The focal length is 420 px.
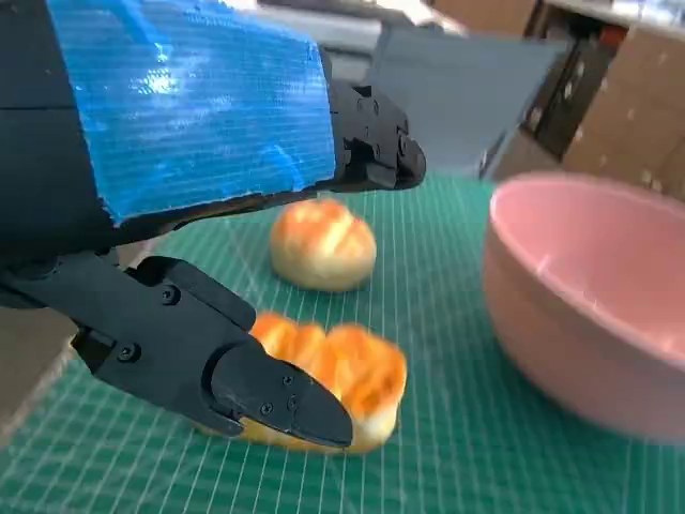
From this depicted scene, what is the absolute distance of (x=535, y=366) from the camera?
22.5cm

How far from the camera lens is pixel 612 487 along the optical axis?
216 millimetres

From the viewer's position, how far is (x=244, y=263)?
11.98 inches

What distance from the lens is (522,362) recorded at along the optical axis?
234 millimetres

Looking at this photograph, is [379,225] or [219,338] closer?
[219,338]

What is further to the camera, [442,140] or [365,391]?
[442,140]

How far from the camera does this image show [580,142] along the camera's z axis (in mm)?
2441

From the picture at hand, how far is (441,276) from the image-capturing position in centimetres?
33.6

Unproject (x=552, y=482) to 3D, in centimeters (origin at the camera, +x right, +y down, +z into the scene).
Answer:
(10.8, 11.4, 21.3)

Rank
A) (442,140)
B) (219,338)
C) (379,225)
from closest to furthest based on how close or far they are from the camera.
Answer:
(219,338), (379,225), (442,140)

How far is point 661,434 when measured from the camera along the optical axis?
0.198m

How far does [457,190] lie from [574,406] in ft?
0.966

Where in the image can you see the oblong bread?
(331, 379)

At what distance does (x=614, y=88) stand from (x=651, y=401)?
2631 mm

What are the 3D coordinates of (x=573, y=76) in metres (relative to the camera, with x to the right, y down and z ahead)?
(1.464, -1.155, 2.623)

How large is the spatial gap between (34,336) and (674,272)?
1.389 ft

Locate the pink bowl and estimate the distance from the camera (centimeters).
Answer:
(588,289), 33.6 centimeters

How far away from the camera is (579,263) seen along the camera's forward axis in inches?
13.20

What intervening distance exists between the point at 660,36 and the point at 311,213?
99.75 inches

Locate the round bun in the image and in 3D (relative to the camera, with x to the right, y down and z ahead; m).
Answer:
(322, 246), at (-0.012, -0.009, 0.282)
